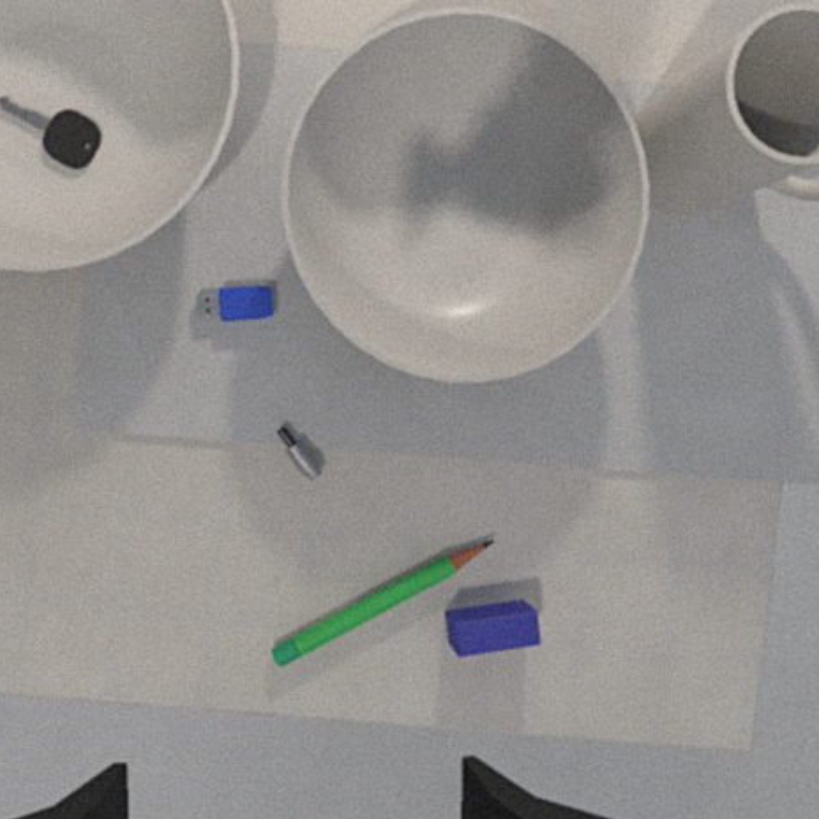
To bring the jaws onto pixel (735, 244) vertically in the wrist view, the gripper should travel fourteen centimetres up.
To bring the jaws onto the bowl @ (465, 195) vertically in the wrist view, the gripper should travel seventeen centimetres up.
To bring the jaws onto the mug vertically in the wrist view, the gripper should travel twenty-one centimetres up.
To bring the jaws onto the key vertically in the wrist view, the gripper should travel twenty centimetres up.
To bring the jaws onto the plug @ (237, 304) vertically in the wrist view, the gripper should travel eleven centimetres up.
